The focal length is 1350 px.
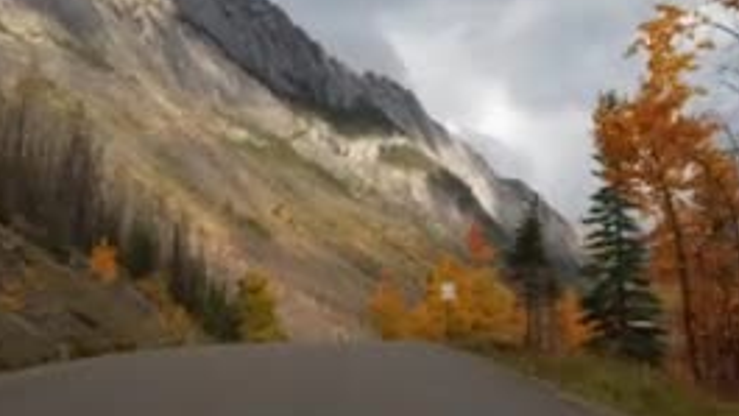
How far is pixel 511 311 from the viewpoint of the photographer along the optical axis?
238 feet

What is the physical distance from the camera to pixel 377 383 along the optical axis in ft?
68.1

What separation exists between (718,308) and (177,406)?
17.5 metres

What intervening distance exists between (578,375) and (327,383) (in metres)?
6.38

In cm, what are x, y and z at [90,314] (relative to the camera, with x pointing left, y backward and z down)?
(865, -4324, 327)

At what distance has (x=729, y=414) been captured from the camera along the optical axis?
16351mm

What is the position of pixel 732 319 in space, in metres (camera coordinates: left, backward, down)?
(-7.47, -27.57, 2.31)

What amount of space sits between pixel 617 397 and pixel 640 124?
602 centimetres

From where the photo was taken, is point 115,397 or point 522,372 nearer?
point 115,397

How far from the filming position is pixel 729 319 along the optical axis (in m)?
26.0

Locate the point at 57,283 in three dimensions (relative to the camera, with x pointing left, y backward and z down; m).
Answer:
(9.91, -44.22, 2.36)

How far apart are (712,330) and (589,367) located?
5.27 meters

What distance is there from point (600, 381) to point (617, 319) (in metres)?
26.4

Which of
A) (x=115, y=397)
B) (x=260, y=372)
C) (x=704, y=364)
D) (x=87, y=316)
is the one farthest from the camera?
(x=87, y=316)

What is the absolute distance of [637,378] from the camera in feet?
76.8

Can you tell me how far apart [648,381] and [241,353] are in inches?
554

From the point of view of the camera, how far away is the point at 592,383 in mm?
23006

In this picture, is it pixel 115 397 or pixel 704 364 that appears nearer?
pixel 115 397

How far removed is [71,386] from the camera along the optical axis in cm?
1933

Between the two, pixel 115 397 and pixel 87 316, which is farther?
pixel 87 316

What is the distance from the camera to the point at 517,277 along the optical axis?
63439 millimetres

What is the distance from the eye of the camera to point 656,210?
26240mm

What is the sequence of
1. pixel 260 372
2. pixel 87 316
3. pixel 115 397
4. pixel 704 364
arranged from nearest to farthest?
pixel 115 397, pixel 260 372, pixel 704 364, pixel 87 316
